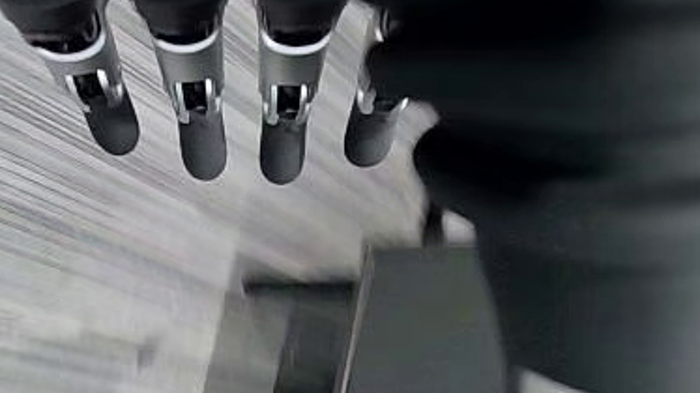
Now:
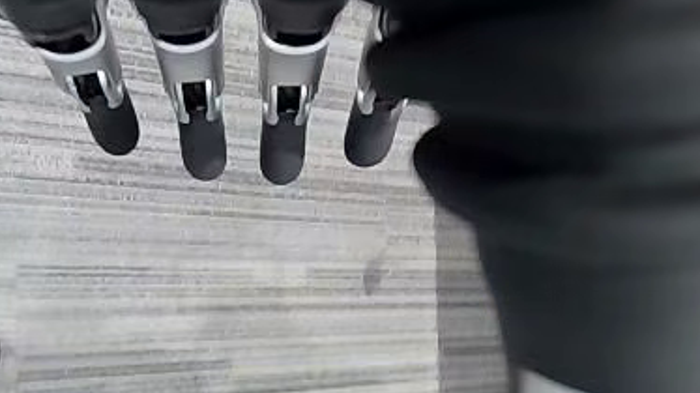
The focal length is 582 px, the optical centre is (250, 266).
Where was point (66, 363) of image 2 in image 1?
out of view
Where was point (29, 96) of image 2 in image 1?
out of view
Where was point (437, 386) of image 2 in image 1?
out of view
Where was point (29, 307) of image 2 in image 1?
out of view
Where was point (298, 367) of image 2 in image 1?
out of view
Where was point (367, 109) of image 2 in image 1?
on the gripper
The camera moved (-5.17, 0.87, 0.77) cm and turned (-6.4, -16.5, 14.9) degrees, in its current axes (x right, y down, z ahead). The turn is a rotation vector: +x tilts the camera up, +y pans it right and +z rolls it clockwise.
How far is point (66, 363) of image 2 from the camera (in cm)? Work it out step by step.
Same point in image 1: out of view, so can't triangulate
Depth ≈ 59.6 cm
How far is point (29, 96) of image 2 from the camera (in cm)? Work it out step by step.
Same point in image 1: out of view, so can't triangulate
Depth ≈ 60.2 cm
